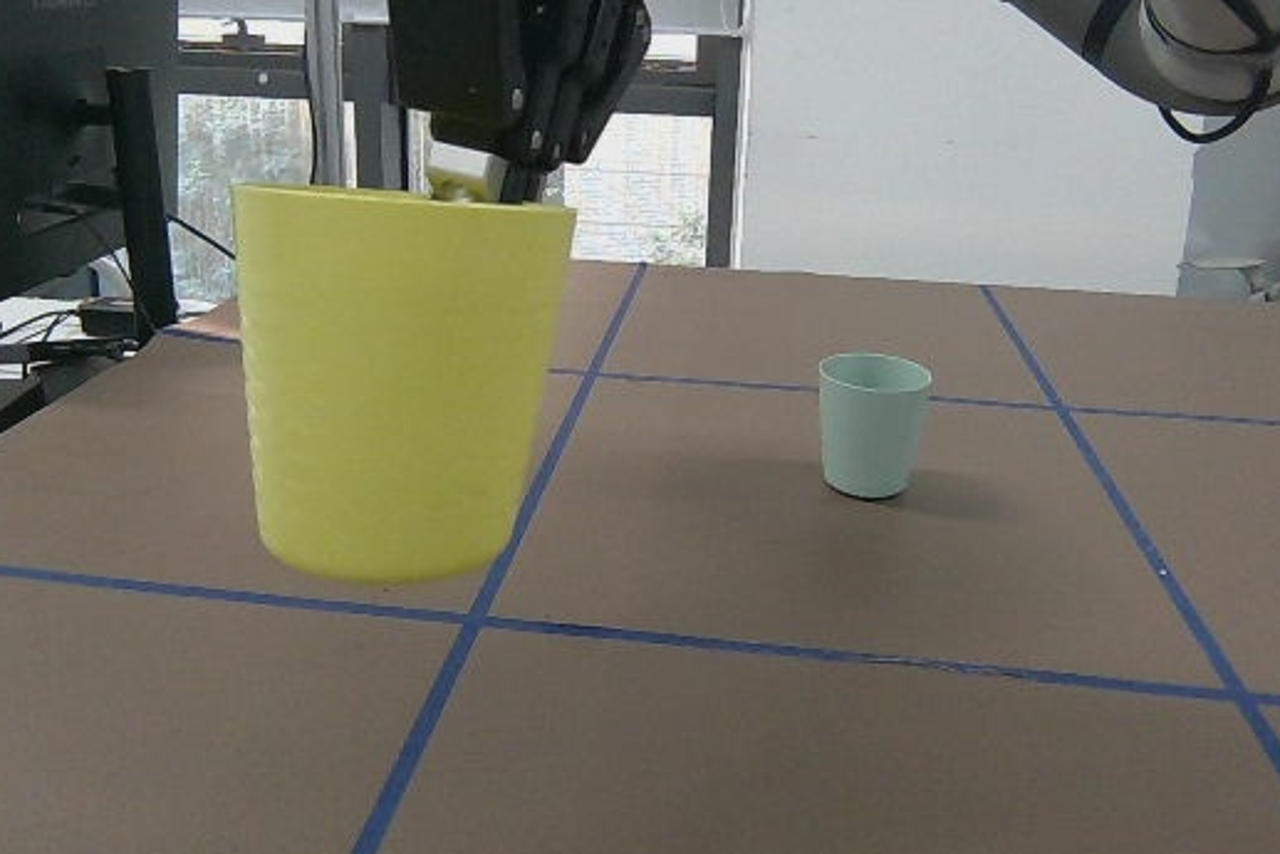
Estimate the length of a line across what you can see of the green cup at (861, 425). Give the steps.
Real size ≈ 6.6 cm
Edge pixels: (823, 425), (922, 425)
Size in pixels = 922 − 823 = 99 px
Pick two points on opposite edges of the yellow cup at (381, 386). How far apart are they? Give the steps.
Real size ≈ 6.6 cm
Edge pixels: (246, 376), (540, 399)
Size in pixels = √((540 − 246)² + (399 − 376)²) = 295 px
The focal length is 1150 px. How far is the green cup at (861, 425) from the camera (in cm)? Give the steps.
Depth = focal length × real size ÷ size in pixels = 1150 × 6.6 ÷ 99 = 76.7 cm
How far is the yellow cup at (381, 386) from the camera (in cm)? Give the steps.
Depth = focal length × real size ÷ size in pixels = 1150 × 6.6 ÷ 295 = 25.7 cm
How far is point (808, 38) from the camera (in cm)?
237.6
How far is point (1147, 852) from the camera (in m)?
0.478
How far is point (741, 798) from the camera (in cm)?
49.8
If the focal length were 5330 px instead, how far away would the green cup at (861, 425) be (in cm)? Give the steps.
Depth = focal length × real size ÷ size in pixels = 5330 × 6.6 ÷ 99 = 355.3 cm
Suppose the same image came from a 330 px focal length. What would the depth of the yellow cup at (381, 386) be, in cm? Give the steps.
Depth = focal length × real size ÷ size in pixels = 330 × 6.6 ÷ 295 = 7.4 cm
